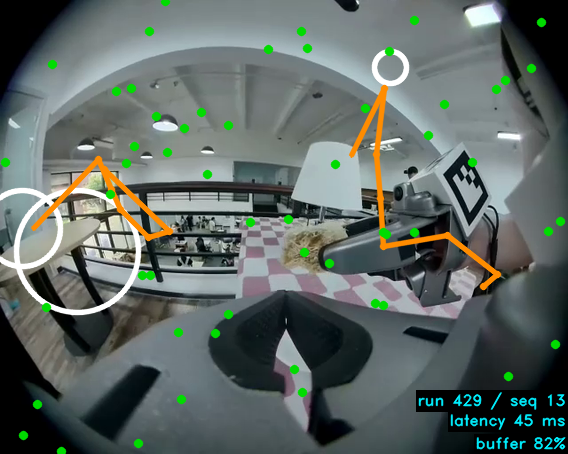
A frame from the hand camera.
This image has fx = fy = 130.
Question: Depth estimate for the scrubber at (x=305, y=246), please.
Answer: Roughly 13 centimetres

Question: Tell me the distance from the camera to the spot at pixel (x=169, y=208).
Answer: Roughly 573 centimetres

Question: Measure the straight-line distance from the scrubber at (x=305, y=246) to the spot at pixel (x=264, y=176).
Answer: Roughly 734 centimetres

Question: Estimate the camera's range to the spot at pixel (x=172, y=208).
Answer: Roughly 578 centimetres

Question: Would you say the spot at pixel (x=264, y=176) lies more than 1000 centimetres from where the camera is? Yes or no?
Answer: No

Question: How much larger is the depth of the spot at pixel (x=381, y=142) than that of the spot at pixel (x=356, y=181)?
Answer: Roughly 321 centimetres

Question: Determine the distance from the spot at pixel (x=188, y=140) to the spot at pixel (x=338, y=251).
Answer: Roughly 755 centimetres

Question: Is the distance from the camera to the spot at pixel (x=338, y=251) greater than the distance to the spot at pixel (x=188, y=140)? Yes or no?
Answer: No

